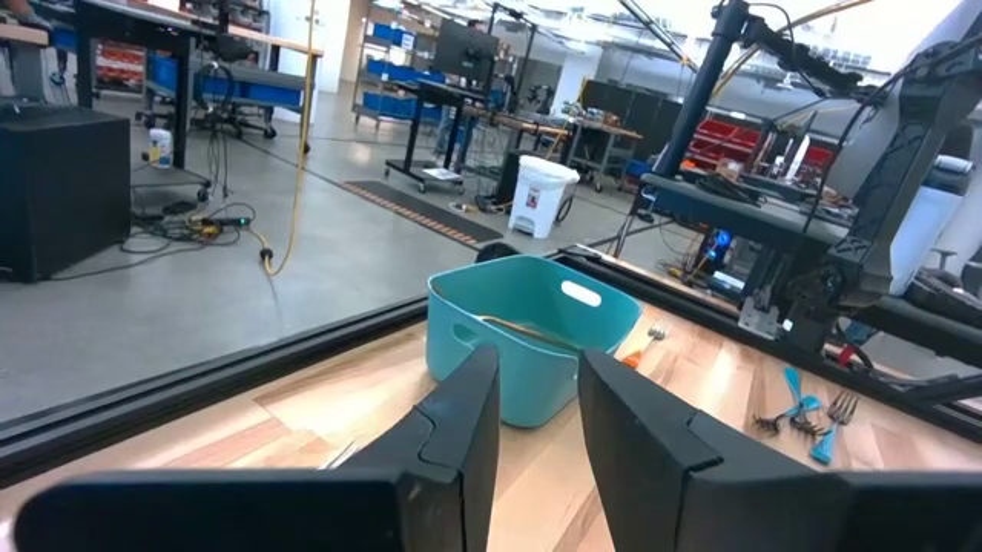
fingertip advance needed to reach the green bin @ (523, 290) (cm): 42.1
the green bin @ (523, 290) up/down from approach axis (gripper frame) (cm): down by 14.3
